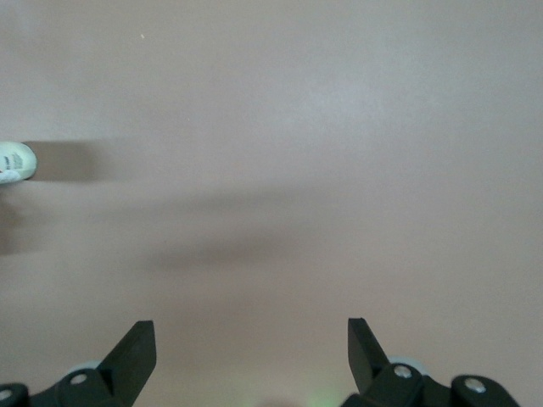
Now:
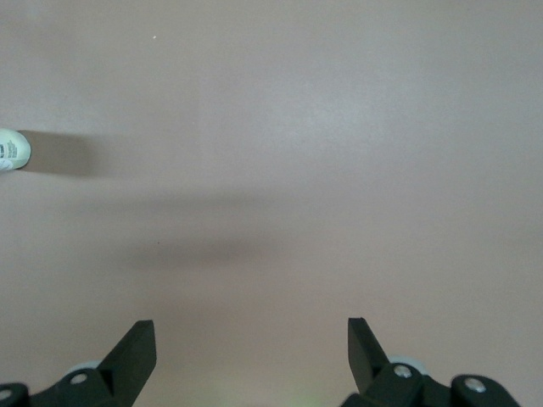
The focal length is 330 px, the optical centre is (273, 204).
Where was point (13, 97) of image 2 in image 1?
[16, 110]
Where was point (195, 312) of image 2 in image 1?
[205, 310]
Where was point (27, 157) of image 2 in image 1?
[33, 167]
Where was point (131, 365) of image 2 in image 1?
on the gripper
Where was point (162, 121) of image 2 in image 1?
[159, 122]
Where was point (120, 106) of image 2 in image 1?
[117, 110]
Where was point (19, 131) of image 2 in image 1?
[23, 143]
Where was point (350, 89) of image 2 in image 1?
[346, 75]
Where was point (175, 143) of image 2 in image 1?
[173, 143]
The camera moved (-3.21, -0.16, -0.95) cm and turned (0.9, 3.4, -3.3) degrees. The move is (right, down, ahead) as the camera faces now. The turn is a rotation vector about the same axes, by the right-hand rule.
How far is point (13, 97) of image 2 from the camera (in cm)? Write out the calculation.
In image 1: (16, 110)
Lens distortion: small
Without the rotation = (16, 110) rotated by (-0.9, -3.4, 3.3) degrees = (-10, 95)
Disparity in x = -10 - 13 = -23 px
Pixels from centre = -10 - 273 = -283 px
Depth = (focal length * move right - pixels from centre * move ahead) / disparity = (330 * (-3.21) - (-283) * (-0.95)) / (-23) = (-1059.3 - 268.85) / (-23) = -1328.15 / (-23) = 57.7 cm
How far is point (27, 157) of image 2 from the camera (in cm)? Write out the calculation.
In image 1: (33, 167)
Lens distortion: small
Without the rotation = (33, 167) rotated by (-0.9, -3.4, 3.3) degrees = (5, 156)
Disparity in x = 5 - 27 = -22 px
Pixels from centre = 5 - 273 = -268 px
Depth = (focal length * move right - pixels from centre * move ahead) / disparity = (330 * (-3.21) - (-268) * (-0.95)) / (-22) = (-1059.3 - 254.6) / (-22) = -1313.9 / (-22) = 59.7 cm
